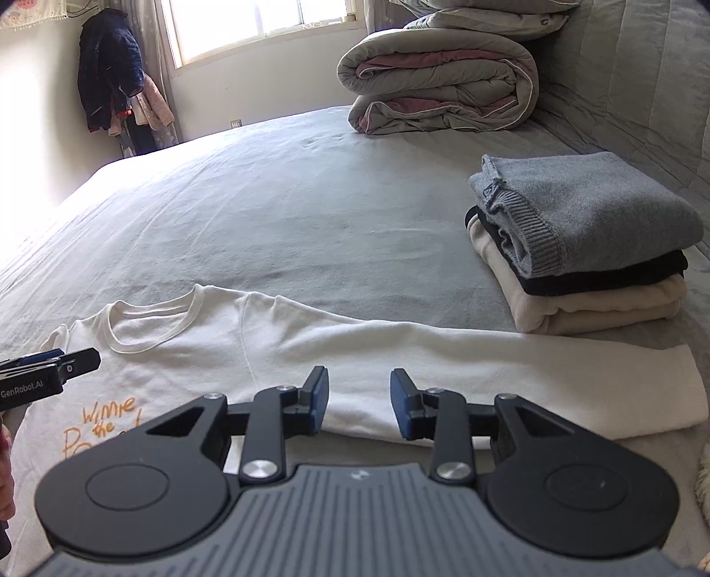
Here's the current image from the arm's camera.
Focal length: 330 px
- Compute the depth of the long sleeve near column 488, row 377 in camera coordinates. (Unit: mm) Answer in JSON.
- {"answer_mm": 234}
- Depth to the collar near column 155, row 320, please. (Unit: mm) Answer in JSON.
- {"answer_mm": 333}
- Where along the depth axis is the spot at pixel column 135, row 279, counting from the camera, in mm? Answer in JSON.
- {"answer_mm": 419}
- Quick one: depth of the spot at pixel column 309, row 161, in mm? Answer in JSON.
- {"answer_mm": 665}
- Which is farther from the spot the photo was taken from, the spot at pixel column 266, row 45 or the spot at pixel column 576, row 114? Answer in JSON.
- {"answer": "spot at pixel column 266, row 45"}
